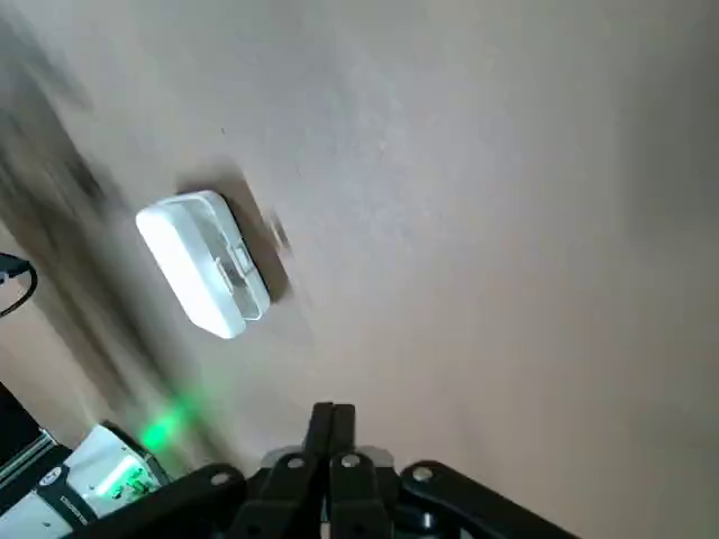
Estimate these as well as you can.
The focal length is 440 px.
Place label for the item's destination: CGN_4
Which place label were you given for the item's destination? The destination label is CGN_4.
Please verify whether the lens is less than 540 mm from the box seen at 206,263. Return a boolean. True
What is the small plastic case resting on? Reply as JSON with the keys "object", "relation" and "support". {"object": "white plastic case", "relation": "on", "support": "greyish-beige surface"}
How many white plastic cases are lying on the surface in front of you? There is one white plastic case.
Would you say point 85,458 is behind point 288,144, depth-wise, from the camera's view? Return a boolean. True
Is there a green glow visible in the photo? Yes, there is.
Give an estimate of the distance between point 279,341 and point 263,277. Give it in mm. 70 mm
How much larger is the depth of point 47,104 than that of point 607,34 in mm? 207 mm
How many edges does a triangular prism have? Nine edges.
